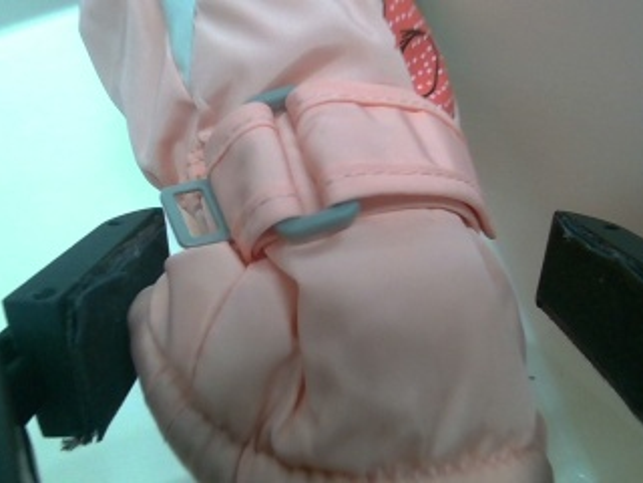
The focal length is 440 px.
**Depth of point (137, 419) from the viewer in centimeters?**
That's 16.3 centimeters.

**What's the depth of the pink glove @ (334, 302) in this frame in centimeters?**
The camera is 6.1 centimeters from the pink glove @ (334, 302).

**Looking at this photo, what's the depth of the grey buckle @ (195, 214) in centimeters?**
Close to 7.7 centimeters.

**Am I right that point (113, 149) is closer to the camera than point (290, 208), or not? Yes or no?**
No.

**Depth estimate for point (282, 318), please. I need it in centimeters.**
That's 6.3 centimeters.

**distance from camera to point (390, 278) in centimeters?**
It's about 6.2 centimeters away.

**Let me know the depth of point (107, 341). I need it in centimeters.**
Roughly 7.1 centimeters.

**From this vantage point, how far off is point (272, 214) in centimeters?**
Depth: 6.6 centimeters.

